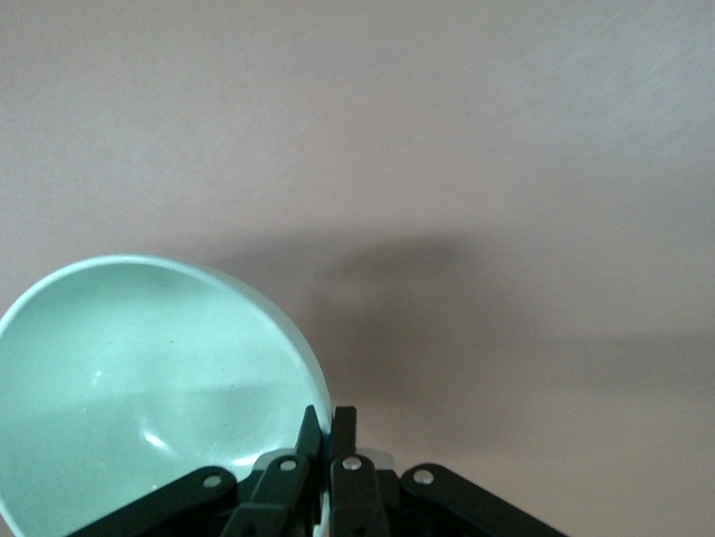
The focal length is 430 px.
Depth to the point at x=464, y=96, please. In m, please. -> The camera is 0.225 meters from the point at x=464, y=96.
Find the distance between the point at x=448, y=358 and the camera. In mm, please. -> About 259 millimeters.
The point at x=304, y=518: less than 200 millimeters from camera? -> Yes.
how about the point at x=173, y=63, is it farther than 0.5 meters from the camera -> No.
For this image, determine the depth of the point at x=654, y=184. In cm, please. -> Roughly 21.3 centimeters.
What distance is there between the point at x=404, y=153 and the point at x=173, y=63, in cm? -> It's about 15.2 centimeters.
